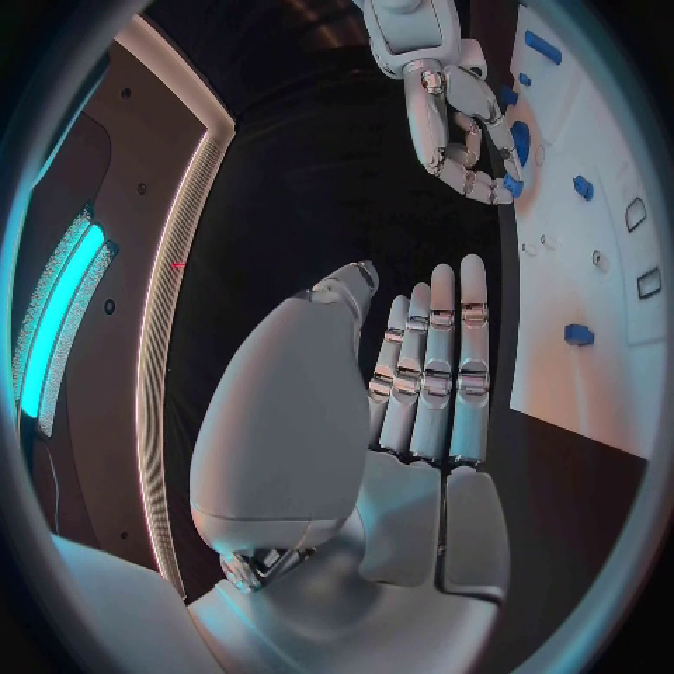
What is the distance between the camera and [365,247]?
23.25 inches

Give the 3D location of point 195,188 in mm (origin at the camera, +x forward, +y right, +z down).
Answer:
(1016, -1084, -891)

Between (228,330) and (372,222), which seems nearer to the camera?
(372,222)

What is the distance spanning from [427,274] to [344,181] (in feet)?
1.377

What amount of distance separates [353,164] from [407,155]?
0.210 meters

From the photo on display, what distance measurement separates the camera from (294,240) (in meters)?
0.700

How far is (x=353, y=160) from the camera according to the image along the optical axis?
0.628m

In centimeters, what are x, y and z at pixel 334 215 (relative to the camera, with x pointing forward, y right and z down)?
(63.9, -2.1, -35.2)

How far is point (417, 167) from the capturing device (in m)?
0.537

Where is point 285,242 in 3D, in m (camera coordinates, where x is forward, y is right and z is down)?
(0.715, -0.221, -0.306)

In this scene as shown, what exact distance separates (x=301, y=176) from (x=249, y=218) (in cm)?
31.5

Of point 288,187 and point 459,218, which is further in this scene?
point 288,187

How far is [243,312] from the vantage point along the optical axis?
783mm

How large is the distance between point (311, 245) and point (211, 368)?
72.0cm

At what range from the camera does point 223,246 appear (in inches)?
34.88

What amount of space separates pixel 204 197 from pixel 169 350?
94.7 centimetres

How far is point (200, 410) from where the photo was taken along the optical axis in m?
0.889

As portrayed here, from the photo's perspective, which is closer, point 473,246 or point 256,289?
point 473,246

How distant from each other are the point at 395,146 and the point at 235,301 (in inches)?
33.89

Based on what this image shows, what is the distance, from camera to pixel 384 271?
56.5 centimetres

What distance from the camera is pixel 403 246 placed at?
0.544 m
